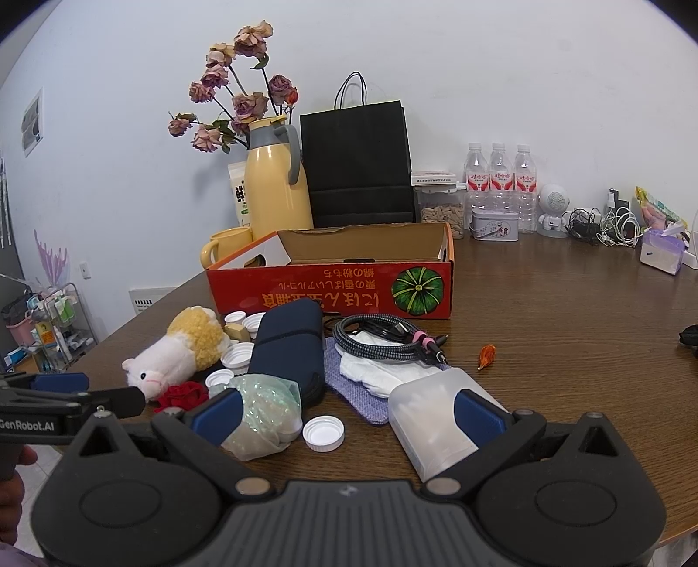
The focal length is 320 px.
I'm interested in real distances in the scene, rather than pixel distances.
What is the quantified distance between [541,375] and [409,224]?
36.2 centimetres

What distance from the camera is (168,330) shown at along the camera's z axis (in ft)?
0.962

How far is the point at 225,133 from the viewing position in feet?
2.289

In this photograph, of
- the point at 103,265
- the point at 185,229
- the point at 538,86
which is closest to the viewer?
the point at 538,86

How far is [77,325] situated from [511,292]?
6.857 ft

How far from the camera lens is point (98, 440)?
0.206ft

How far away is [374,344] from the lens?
0.971 ft

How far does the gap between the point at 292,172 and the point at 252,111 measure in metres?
0.196

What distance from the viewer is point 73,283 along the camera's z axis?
132.9 centimetres

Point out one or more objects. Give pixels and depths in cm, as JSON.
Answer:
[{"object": "translucent white plastic box", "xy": [429, 418], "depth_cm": 18.5}, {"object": "crinkly iridescent bag", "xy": [261, 414], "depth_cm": 19.6}, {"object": "white plastic bottle cap", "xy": [323, 432], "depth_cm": 22.3}]

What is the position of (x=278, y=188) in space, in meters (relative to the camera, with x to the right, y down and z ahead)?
(-0.145, -0.257, 0.614)

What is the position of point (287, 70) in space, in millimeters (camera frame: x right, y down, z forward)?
(-173, -678, 699)

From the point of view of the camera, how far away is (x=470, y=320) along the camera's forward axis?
359 mm

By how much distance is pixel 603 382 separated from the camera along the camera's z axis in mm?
225

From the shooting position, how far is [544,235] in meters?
0.685

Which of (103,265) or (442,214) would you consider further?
(103,265)

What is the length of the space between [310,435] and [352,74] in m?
0.822

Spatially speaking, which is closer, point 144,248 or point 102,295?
point 144,248
